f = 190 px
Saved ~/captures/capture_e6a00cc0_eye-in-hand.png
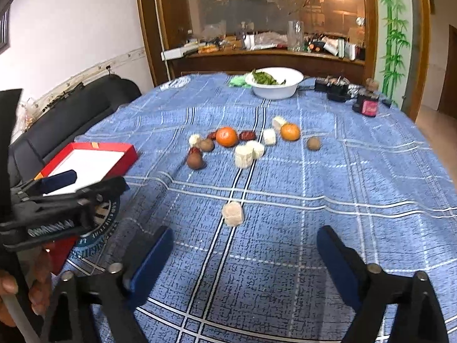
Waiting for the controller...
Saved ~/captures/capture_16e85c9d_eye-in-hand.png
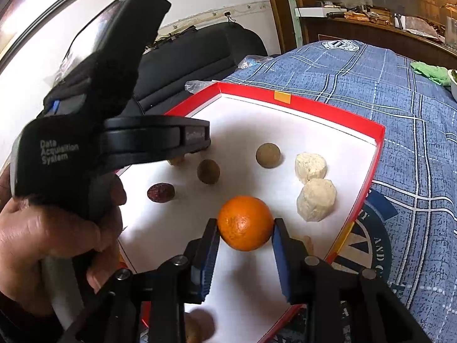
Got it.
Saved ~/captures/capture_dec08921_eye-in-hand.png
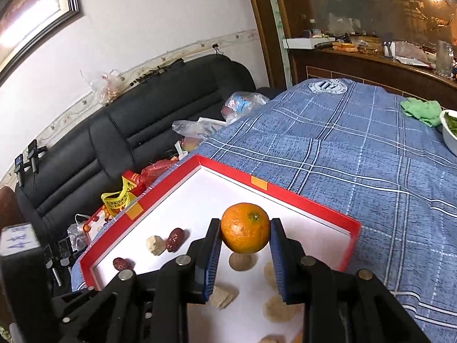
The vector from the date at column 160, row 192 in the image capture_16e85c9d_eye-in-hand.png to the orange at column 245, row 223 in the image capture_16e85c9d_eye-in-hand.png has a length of 10.1 cm.
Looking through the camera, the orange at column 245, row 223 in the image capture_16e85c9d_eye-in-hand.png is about 9.9 cm away.
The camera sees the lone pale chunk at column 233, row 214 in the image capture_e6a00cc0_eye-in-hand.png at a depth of 19.1 cm.
